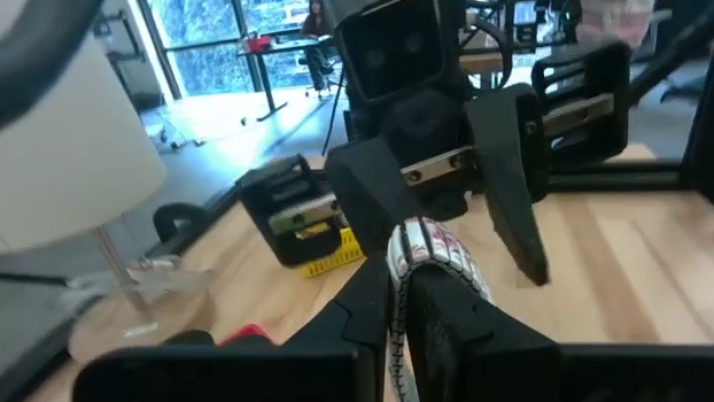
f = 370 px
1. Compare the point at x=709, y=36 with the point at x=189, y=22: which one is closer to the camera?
The point at x=709, y=36
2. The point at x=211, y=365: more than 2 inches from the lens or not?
No
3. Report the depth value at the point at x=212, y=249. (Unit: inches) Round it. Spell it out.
Twenty-two inches
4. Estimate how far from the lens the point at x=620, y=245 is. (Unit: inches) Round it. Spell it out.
Seventeen inches
